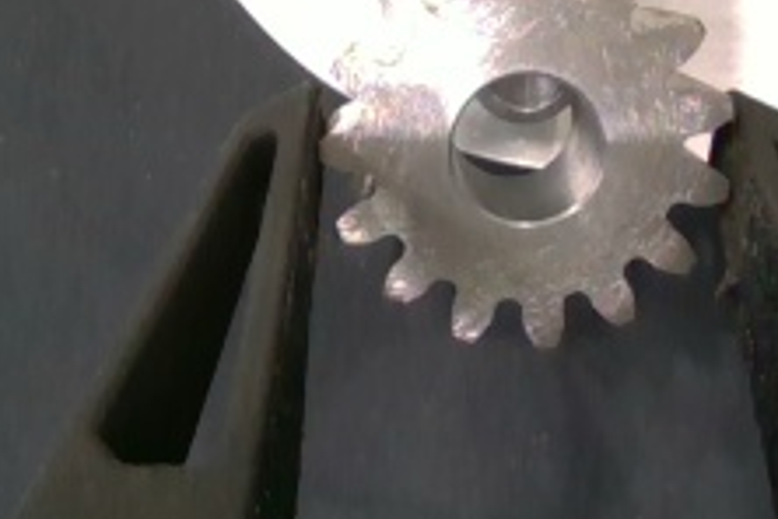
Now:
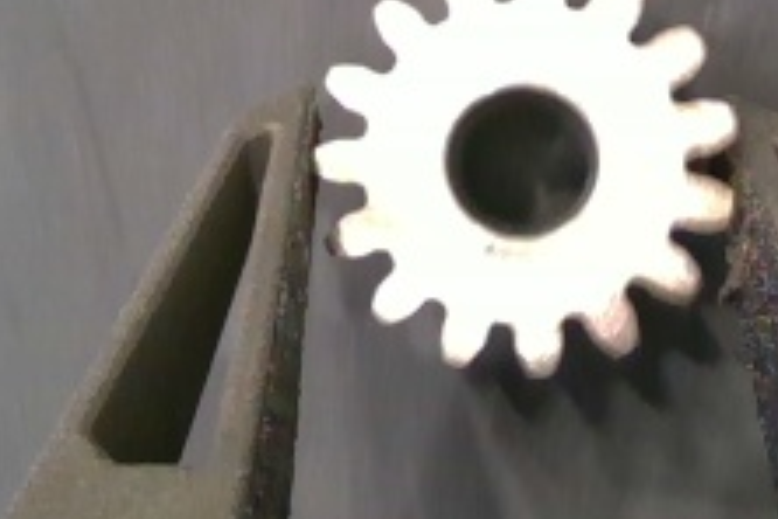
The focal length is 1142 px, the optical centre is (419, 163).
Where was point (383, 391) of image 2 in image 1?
out of view
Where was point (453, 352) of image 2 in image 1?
out of view
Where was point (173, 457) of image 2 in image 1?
on the gripper
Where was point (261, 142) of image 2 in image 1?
on the gripper
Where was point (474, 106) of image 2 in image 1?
out of view
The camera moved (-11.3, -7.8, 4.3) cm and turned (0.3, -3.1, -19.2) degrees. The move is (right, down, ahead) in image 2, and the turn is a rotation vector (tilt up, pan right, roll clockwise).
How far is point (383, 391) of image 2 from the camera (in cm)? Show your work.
Match in image 1: out of view, so can't triangulate
Depth by eye ≈ 14.3 cm
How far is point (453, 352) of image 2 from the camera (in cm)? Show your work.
Match in image 1: out of view, so can't triangulate
Depth by eye ≈ 11.1 cm
